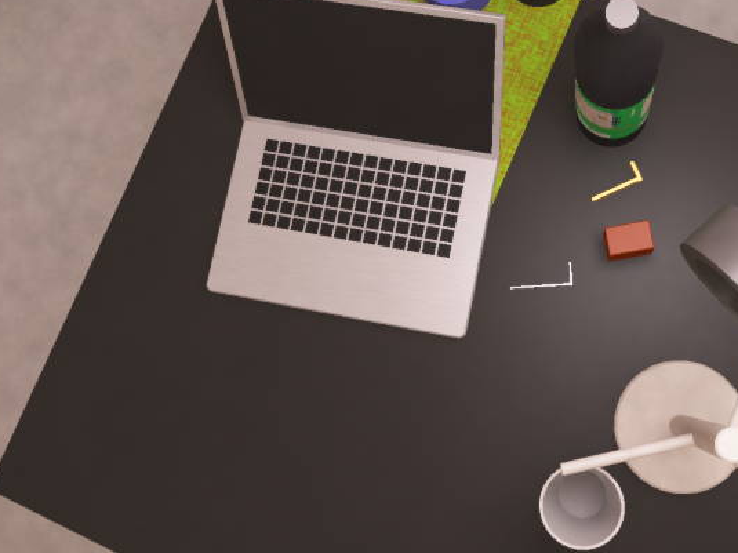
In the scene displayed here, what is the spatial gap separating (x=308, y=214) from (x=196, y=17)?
1.21m

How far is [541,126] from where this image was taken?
3.737 ft

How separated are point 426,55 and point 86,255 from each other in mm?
1375

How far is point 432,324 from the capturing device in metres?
1.13

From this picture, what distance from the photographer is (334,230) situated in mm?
1170

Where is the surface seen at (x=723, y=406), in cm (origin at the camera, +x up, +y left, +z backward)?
(-15.0, -40.8, -103.7)

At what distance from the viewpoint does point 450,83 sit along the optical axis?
106.5cm

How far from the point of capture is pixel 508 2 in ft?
3.83

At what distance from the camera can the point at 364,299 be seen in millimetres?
1150

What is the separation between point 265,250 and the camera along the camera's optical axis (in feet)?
3.90

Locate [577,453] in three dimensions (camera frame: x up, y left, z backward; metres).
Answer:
(-0.209, -0.246, -1.082)

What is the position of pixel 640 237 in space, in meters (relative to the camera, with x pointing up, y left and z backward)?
(0.044, -0.314, -1.046)

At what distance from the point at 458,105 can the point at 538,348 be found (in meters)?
0.31

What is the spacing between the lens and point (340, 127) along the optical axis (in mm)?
1172

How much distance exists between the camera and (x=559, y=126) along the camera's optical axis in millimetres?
1134
